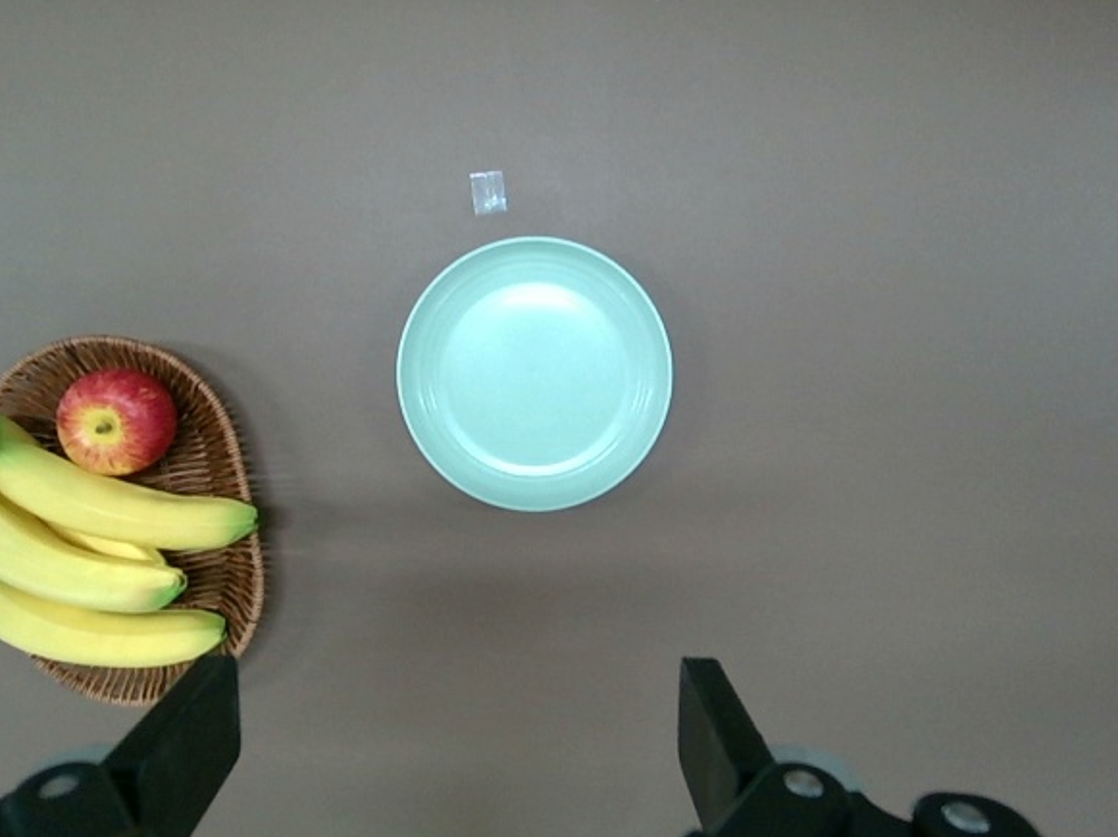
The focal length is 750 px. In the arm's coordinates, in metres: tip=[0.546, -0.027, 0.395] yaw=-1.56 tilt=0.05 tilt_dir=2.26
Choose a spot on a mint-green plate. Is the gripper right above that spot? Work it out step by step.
Mint-green plate: at (533, 368)
Spot straight below the gripper: (514, 412)
Offset right in the image ≈ 0.015 m
Offset up in the image ≈ 0.033 m
Image right, in the arm's axes = (cos(yaw), sin(yaw)) = (cos(-1.56), sin(-1.56)) = (0.011, -1.000)
Image up, in the arm's axes = (-sin(yaw), cos(yaw)) = (1.000, 0.011)
Move = offset right * image right + offset up * image up = 0.015 * (0.011, -1.000) + 0.033 * (1.000, 0.011) = (0.033, -0.015) m
New position = tip + move = (0.546, -0.027) + (0.033, -0.015) = (0.579, -0.042) m
Length of the move = sqrt(0.033^2 + (-0.015)^2) = 0.036 m
Lined up (within 0.02 m)? 0.036 >= 0.02, so no
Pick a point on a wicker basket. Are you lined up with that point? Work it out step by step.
Wicker basket: at (204, 464)
Spot straight below the gripper: (514, 412)
Offset right in the image ≈ -0.228 m
Offset up in the image ≈ -0.032 m
Image right, in the arm's axes = (cos(yaw), sin(yaw)) = (cos(-1.56), sin(-1.56)) = (0.011, -1.000)
Image up, in the arm's axes = (-sin(yaw), cos(yaw)) = (1.000, 0.011)
Move = offset right * image right + offset up * image up = -0.228 * (0.011, -1.000) + (-0.032) * (1.000, 0.011) = (-0.035, 0.228) m
New position = tip + move = (0.546, -0.027) + (-0.035, 0.228) = (0.511, 0.201) m
Length of the move = sqrt((-0.035)^2 + 0.228^2) = 0.231 m
Lined up (within 0.02 m)? 0.231 >= 0.02, so no
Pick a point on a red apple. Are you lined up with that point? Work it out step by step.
Red apple: at (114, 412)
Spot straight below the gripper: (514, 412)
Offset right in the image ≈ -0.262 m
Offset up in the image ≈ 0.016 m
Image right, in the arm's axes = (cos(yaw), sin(yaw)) = (cos(-1.56), sin(-1.56)) = (0.011, -1.000)
Image up, in the arm's axes = (-sin(yaw), cos(yaw)) = (1.000, 0.011)
Move = offset right * image right + offset up * image up = -0.262 * (0.011, -1.000) + 0.016 * (1.000, 0.011) = (0.013, 0.262) m
New position = tip + move = (0.546, -0.027) + (0.013, 0.262) = (0.559, 0.235) m
Length of the move = sqrt(0.013^2 + 0.262^2) = 0.262 m
Lined up (within 0.02 m)? 0.262 >= 0.02, so no
